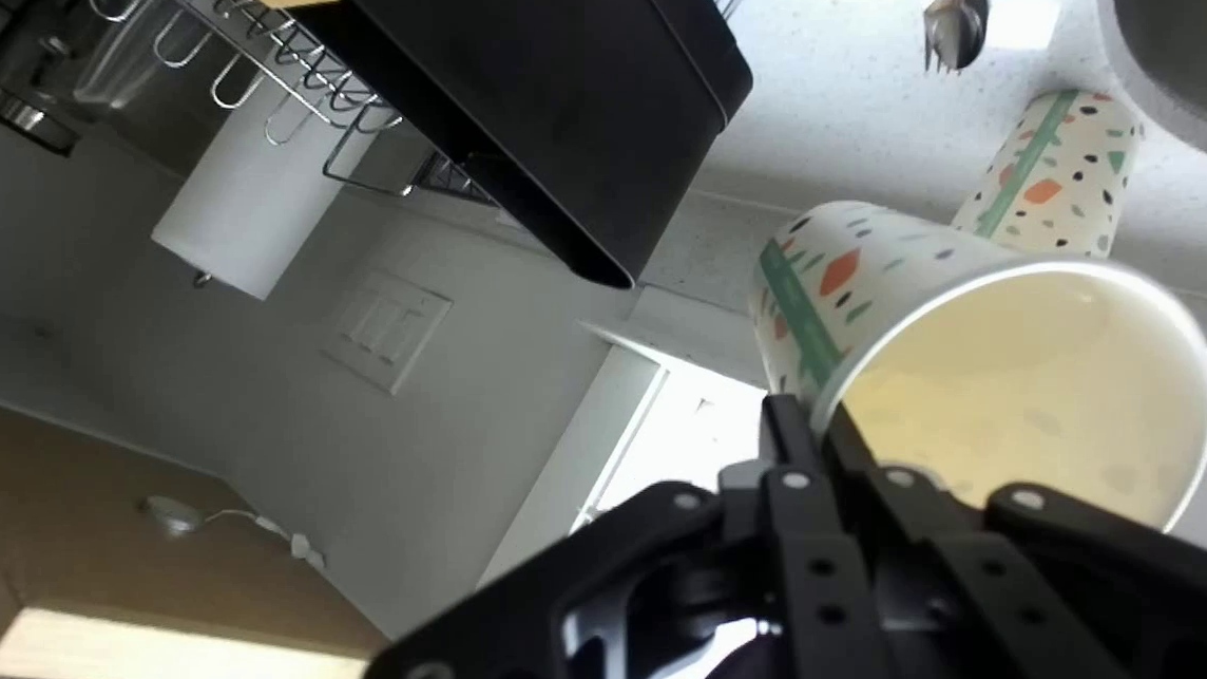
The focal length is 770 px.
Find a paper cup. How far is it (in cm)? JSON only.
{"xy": [1043, 206], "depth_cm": 36.1}
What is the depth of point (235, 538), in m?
0.71
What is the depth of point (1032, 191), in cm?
36.6
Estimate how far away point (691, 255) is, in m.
0.68
